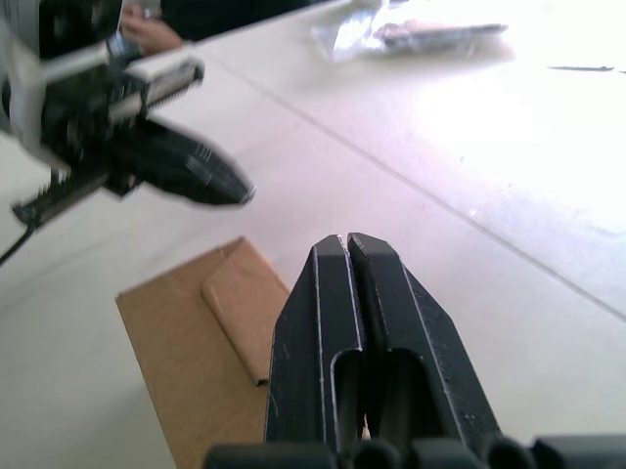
1. Can you tell how far pixel <550, 255> is from the camera?
0.243 m
2. is pixel <411, 196> more distant from the lens than pixel <547, 288>
Yes
3. Next, the distance between pixel <312, 141> and pixel <356, 132>.
0.044 m
